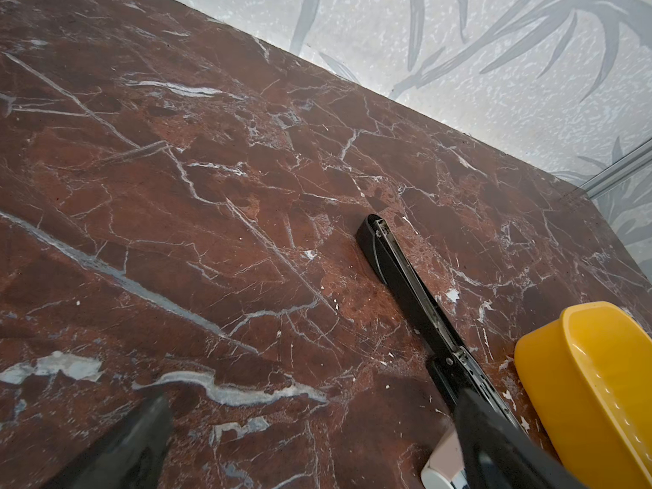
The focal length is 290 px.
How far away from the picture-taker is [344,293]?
0.879 ft

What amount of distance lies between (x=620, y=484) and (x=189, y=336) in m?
0.340

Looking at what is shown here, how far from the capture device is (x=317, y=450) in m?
0.192

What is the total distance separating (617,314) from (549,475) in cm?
39.4

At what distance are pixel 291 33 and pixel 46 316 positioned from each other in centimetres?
50.3

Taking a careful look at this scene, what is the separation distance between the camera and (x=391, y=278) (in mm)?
285

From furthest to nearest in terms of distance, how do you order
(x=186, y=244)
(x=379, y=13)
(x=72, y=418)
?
(x=379, y=13) → (x=186, y=244) → (x=72, y=418)

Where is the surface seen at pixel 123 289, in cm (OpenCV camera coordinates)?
(-13.8, 2.9, 18.9)

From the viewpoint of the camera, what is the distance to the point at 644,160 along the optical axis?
703 millimetres

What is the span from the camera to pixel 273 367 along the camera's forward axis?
20.7 centimetres

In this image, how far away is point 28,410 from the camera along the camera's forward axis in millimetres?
142

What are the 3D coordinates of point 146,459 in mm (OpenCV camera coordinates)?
(-52, 58, 81)

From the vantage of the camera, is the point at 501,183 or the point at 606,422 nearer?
the point at 606,422

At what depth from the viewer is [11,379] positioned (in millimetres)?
144

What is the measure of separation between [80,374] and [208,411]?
75 mm

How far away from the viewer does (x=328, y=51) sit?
50.9 centimetres

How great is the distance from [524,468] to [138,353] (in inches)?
7.70

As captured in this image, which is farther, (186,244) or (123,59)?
(123,59)

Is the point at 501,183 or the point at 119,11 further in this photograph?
the point at 501,183

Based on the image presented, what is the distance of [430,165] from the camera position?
0.470 metres

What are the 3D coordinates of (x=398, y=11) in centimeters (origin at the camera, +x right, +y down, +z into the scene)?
(11.6, -35.3, 47.3)

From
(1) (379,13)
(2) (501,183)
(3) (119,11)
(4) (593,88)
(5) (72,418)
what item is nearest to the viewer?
(5) (72,418)
